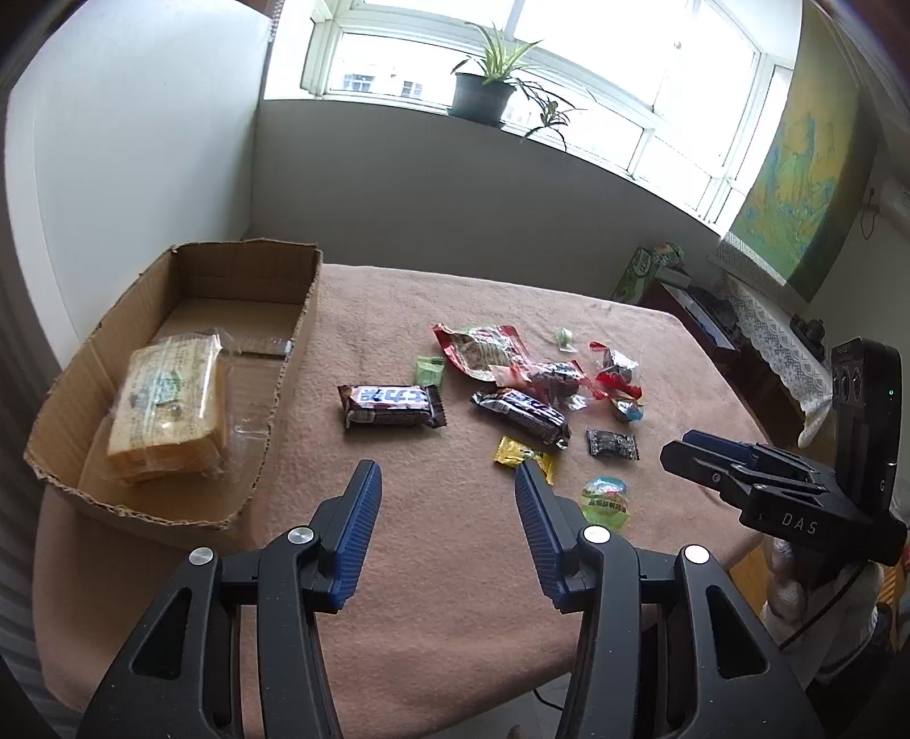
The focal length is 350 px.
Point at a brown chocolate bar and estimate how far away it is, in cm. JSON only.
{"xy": [393, 405], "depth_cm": 24.2}
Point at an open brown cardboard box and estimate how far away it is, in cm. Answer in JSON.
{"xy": [188, 273], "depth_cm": 27.1}
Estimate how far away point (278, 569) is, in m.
0.063
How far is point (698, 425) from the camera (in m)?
0.349
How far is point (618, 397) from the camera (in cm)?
32.8
